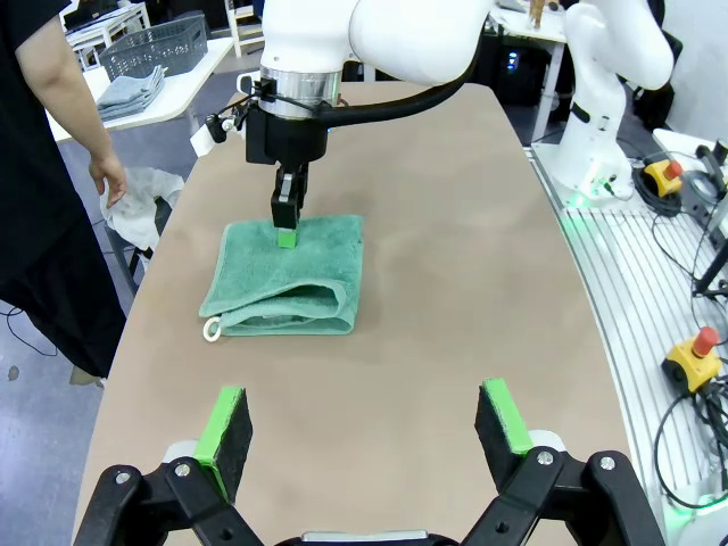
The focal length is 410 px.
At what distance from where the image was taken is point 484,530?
70mm

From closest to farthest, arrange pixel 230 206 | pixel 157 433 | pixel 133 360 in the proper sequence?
pixel 157 433 < pixel 133 360 < pixel 230 206

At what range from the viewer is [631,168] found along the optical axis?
853 mm

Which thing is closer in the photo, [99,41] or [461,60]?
[461,60]

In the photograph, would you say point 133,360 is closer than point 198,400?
No

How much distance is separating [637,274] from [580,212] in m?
0.186

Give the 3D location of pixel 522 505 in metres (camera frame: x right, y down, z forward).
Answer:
(0.035, 0.049, 0.076)

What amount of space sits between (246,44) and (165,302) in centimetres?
384.6

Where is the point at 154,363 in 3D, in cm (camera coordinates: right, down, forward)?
(-24.6, 9.8, 44.0)

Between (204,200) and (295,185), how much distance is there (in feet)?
0.843

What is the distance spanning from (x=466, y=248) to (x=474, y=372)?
182 mm

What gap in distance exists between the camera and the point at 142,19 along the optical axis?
2700 mm

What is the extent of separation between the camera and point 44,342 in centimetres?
147.4

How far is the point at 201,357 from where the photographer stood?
17.56 inches

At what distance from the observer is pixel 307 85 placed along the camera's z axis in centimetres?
37.8

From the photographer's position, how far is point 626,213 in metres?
0.787

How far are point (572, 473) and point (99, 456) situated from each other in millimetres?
465

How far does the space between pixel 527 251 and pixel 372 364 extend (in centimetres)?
26.9

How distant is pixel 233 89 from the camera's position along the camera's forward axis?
2894mm

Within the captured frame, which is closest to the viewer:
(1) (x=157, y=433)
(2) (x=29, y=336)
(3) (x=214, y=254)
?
(1) (x=157, y=433)

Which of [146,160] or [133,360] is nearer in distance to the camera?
[133,360]

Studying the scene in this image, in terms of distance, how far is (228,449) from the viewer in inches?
4.14

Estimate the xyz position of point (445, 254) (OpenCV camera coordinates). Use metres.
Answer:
(0.109, -0.035, 0.535)
